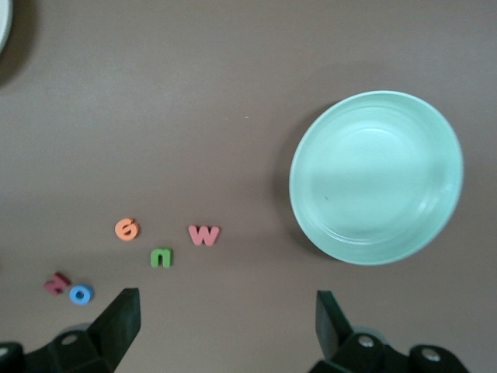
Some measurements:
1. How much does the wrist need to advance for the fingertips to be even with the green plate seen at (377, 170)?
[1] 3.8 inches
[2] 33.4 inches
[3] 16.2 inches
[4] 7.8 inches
[4] 7.8 inches
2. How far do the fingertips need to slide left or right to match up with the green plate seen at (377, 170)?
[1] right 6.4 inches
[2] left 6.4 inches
[1] right 6.4 inches
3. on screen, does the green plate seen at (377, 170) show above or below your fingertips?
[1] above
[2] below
[1] above
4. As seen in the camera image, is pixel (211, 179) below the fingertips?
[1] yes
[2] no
[2] no
